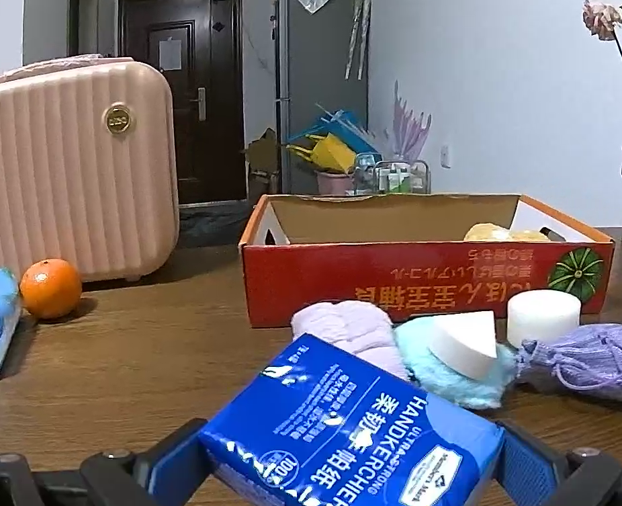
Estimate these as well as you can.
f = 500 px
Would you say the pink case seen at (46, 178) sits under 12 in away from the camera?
no

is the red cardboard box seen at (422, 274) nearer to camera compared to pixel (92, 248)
yes

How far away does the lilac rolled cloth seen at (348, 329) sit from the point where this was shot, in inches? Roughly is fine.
about 12 in

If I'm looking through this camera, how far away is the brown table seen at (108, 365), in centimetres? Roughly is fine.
about 35 cm

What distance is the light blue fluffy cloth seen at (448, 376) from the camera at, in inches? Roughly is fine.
about 11 in

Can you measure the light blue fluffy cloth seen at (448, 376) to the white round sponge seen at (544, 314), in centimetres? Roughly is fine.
about 11 cm

